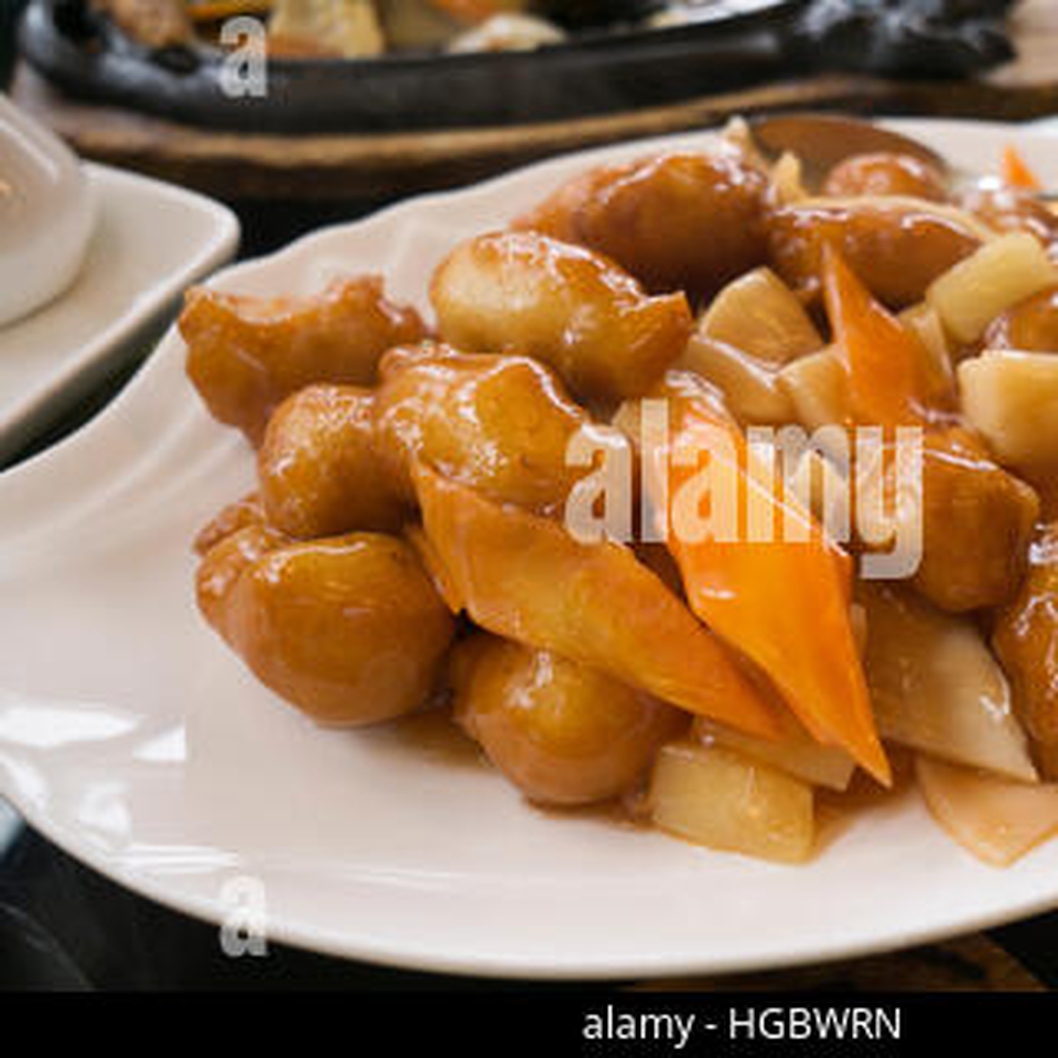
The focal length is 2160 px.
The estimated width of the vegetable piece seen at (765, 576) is 23 mm.
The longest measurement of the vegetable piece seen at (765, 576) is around 70 mm.
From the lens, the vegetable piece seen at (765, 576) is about 336 mm away.
